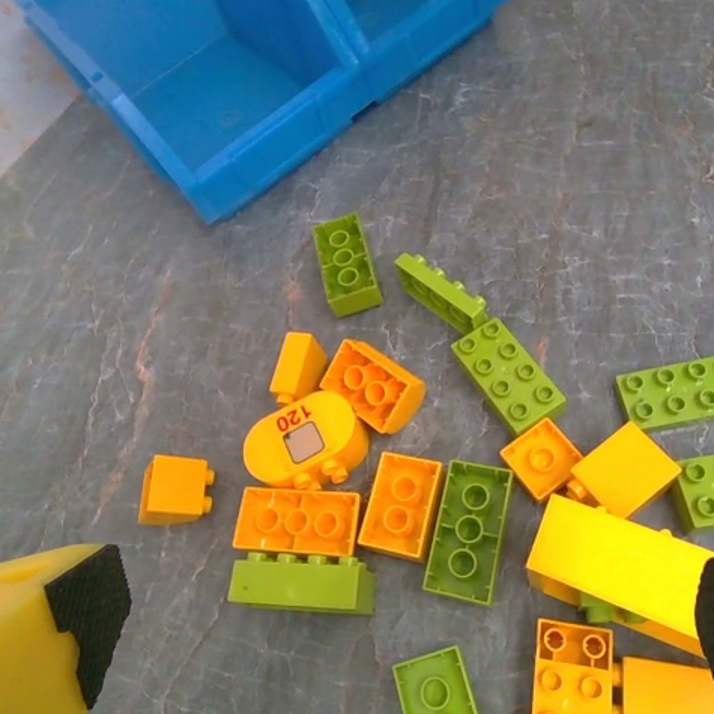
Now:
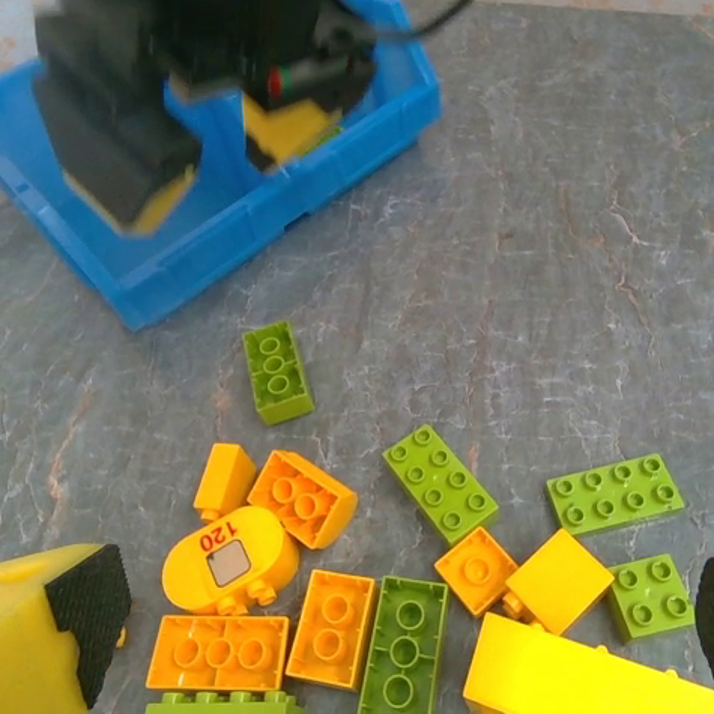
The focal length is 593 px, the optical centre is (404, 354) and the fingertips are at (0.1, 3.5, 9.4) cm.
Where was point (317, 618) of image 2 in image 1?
[387, 496]
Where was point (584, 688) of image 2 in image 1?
[645, 566]
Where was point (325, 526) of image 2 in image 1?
[394, 413]
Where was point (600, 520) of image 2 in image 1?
[670, 416]
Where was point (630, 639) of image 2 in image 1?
[693, 529]
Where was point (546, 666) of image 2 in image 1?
[608, 545]
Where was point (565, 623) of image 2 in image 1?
[629, 509]
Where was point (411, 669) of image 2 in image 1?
[475, 545]
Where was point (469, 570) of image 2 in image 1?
[534, 458]
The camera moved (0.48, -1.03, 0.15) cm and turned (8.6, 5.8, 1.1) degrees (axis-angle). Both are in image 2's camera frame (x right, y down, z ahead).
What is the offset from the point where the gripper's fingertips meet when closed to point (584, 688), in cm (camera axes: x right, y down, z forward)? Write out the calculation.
In image 1: (645, 566)
Lens distortion: small
Without the rotation = (645, 566) rotated by (-8.6, -5.8, -1.1) degrees = (596, 658)
Disparity in y = 658 - 688 = -30 px
Pixels from centre = 658 - 354 = 304 px
Depth = (focal length * move down - pixels from centre * move ahead) / disparity = (593 * (-1.03) - 304 * 0.15) / (-30) = (-610.79 - 45.6) / (-30) = -656.39 / (-30) = 21.9 cm
Right of the camera: about 6.7 cm
Down from the camera: about 12.5 cm
From the fingertips = (right, down, depth) - fingertips = (6.7, 12.5, 21.9) - (0.1, 3.5, 9.4) = (6.6, 9.0, 12.5) cm
Between the fingers? no
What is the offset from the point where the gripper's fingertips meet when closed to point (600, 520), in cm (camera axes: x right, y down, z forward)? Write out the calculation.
In image 1: (670, 416)
Lens distortion: small
Without the rotation = (670, 416) rotated by (-8.6, -5.8, -1.1) degrees = (609, 499)
Disparity in y = 499 - 520 = -21 px
Pixels from centre = 499 - 354 = 145 px
Depth = (focal length * move down - pixels from centre * move ahead) / disparity = (593 * (-1.03) - 145 * 0.15) / (-21) = (-610.79 - 21.75) / (-21) = -632.54 / (-21) = 30.1 cm
Right of the camera = (x - centre x) * depth / focal length = (600 - 404) * 30.1 / 593 = 9.9 cm
Down from the camera = (y - centre y) * depth / focal length = (520 - 354) * 30.1 / 593 = 8.4 cm
From the fingertips = (right, down, depth) - fingertips = (9.9, 8.4, 30.1) - (0.1, 3.5, 9.4) = (9.8, 4.9, 20.7) cm
Between the fingers? no
